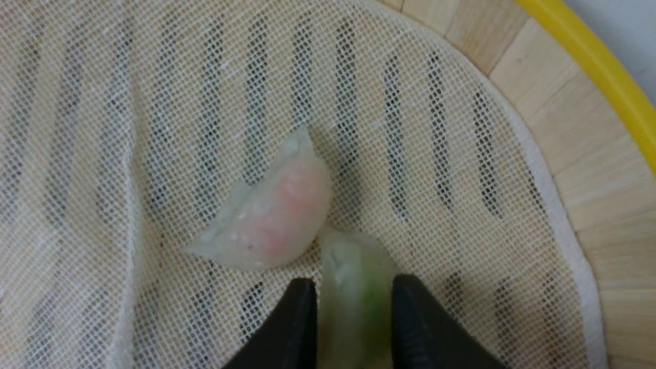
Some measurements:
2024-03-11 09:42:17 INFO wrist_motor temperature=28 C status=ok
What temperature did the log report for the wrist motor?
28 C
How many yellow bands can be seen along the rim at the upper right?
There is one yellow band.
depth from camera for point <34, 289>
Report lengths in meters.
around 0.128 m
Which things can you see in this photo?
Two dumplings, mesh cloth, a bamboo steamer with a yellow rim, dark gripper fingers
Does the green dumpling seen at <353, 287> fall at a range of less than 0.066 m from the camera?
no
depth from camera for point <413, 32>
Report lengths in meters.
around 0.146 m
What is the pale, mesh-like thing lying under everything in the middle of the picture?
A woven steamer cloth
Tell me the distance from the viewpoint to point <350, 123>. Report lengths in meters.
around 0.141 m
